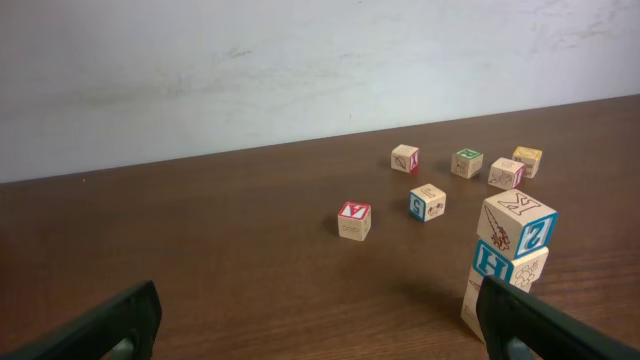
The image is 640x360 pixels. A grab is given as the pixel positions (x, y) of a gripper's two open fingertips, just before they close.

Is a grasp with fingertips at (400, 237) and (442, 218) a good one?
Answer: No

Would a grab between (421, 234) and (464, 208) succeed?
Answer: No

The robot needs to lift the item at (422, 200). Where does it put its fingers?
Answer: [[400, 217], [447, 199]]

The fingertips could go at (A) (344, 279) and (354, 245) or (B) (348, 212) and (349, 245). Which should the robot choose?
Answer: B

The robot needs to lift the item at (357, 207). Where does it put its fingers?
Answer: [[334, 223], [377, 231]]

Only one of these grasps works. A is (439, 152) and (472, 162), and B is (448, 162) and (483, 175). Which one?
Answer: B

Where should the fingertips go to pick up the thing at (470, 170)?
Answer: [[443, 166], [488, 171]]

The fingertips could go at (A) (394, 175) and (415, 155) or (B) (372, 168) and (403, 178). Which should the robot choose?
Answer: A

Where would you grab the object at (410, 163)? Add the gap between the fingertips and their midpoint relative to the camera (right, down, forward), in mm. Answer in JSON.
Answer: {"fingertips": [[390, 160], [420, 169]], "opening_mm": 53, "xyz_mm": [128, -25, 497]}

